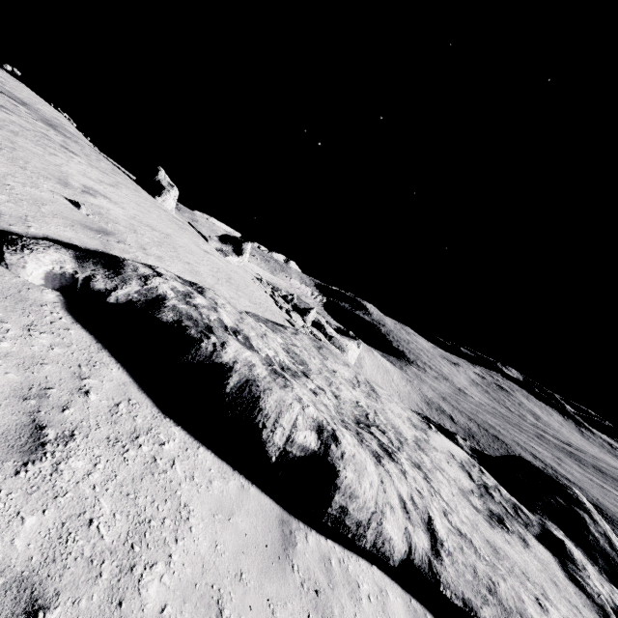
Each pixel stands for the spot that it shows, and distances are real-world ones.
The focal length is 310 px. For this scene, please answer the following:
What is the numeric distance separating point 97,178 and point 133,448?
534 inches

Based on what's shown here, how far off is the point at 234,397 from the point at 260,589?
232 centimetres

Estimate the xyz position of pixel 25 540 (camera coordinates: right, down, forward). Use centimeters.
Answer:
(-209, 171, 228)

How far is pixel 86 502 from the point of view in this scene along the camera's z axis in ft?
9.05

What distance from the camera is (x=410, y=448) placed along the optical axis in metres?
9.82

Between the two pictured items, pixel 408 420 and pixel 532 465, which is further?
pixel 532 465

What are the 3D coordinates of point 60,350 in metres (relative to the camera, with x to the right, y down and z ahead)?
(-3.18, 0.53, 3.96)

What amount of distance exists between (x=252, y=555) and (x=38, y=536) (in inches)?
82.9

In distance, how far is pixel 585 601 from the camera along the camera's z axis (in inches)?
330

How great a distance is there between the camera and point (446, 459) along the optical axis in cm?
1118

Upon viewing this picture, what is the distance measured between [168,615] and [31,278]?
15.4 feet

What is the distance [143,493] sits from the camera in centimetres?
319

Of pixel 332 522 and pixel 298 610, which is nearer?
pixel 298 610

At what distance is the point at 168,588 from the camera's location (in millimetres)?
2662

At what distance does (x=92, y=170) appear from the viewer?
13.5m

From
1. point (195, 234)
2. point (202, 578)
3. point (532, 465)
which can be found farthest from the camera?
point (195, 234)

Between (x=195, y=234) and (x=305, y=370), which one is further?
(x=195, y=234)

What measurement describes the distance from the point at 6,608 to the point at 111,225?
370 inches

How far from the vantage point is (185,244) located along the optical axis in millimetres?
15188

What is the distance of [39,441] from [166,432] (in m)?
1.41

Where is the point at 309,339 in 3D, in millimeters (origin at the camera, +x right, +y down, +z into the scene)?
(22, 1405, 14273)

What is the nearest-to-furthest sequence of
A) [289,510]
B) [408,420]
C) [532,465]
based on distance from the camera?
[289,510] < [408,420] < [532,465]

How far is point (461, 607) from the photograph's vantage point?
511 cm
